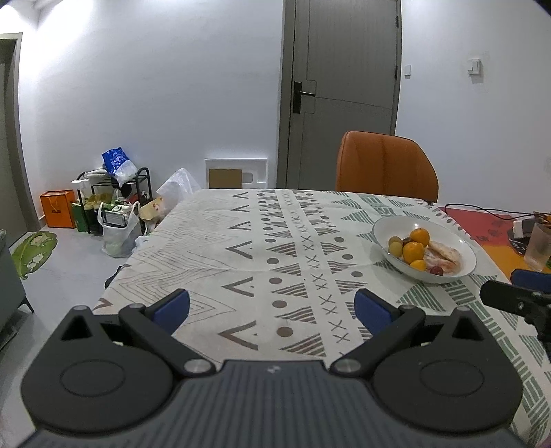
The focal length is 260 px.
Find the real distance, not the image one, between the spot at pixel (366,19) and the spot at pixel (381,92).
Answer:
Measured point to point, the spot at pixel (366,19) and the spot at pixel (381,92) are 0.61 metres apart.
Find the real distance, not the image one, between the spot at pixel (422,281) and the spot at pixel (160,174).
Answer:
Measured point to point, the spot at pixel (422,281) and the spot at pixel (160,174) are 1.93 metres apart.
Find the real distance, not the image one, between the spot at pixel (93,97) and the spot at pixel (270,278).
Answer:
Measured point to point, the spot at pixel (93,97) and the spot at pixel (270,278) are 2.17 metres apart.
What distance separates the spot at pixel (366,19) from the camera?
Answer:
The range from the camera to the spot at pixel (366,19) is 1.32 metres.
